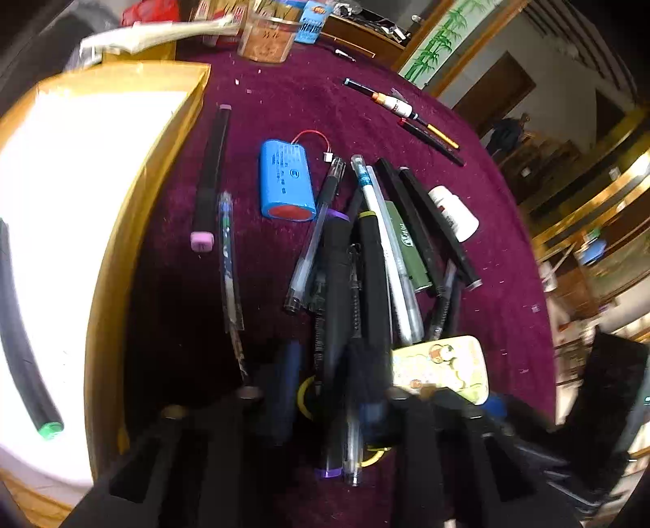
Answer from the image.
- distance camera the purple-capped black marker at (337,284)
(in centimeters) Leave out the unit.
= 13.2
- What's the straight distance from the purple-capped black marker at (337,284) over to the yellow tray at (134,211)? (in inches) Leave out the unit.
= 4.2
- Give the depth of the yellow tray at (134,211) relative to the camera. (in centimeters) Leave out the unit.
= 8.5
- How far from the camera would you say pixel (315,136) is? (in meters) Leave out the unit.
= 0.216
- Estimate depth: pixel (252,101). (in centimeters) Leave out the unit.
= 20.5
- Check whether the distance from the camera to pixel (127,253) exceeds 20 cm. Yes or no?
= No.
